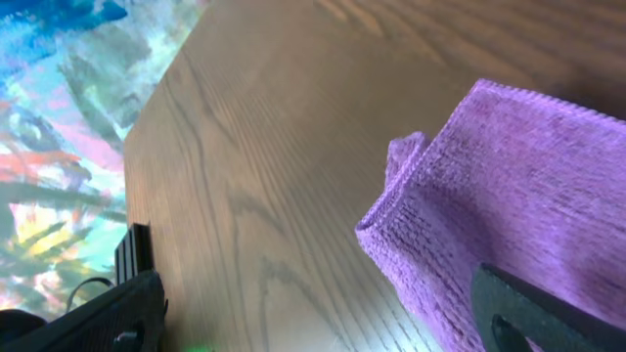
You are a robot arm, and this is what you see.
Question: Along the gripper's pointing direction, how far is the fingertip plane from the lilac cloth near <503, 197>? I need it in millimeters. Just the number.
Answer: 46

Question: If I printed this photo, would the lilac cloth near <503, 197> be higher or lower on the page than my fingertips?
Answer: higher

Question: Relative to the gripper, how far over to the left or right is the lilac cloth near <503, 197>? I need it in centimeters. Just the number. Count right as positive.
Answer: 8.2

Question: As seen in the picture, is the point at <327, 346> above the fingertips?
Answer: no

